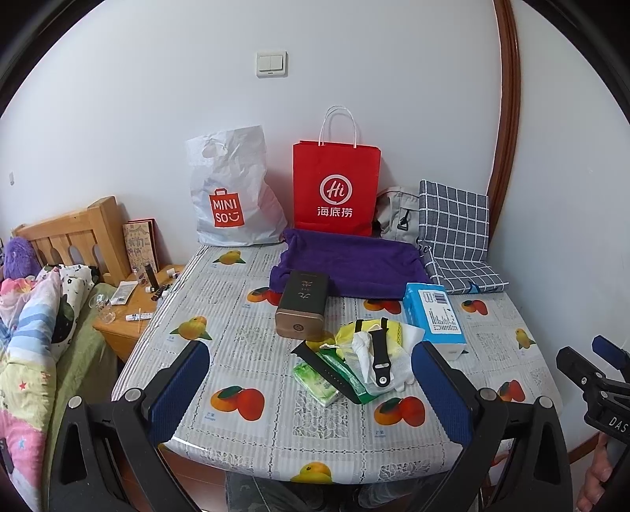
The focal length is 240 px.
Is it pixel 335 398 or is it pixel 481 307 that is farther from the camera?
pixel 481 307

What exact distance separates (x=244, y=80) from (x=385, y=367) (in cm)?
79.4

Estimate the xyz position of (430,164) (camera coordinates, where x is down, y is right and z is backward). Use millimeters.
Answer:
(-359, 392, -672)

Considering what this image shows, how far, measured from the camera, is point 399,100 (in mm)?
556

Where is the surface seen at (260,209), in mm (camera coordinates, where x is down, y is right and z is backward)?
(-158, -124, -574)

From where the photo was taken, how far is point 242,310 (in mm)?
471

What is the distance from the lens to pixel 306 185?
2.012 ft

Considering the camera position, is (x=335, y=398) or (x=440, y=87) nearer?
(x=335, y=398)

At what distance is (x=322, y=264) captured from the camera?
602 millimetres

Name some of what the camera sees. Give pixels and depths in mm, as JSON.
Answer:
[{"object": "checked cushion", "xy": [457, 236], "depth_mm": 603}, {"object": "red paper bag", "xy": [337, 189], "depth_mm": 614}, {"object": "dark tin box", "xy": [301, 309], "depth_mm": 393}, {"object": "bedside stand", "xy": [130, 311], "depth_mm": 649}, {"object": "white Miniso bag", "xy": [232, 197], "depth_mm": 537}, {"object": "black watch strap", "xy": [378, 351], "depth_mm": 346}]

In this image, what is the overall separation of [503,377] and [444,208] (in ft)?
1.510

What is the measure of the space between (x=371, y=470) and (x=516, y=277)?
76.4 centimetres

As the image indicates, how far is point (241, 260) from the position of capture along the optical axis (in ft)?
1.975

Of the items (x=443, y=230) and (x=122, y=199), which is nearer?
(x=443, y=230)

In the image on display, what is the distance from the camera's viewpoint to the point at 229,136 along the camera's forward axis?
44.7 cm

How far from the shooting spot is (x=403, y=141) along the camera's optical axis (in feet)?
2.080

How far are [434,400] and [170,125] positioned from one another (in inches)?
35.35

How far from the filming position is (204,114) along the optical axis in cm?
57.6
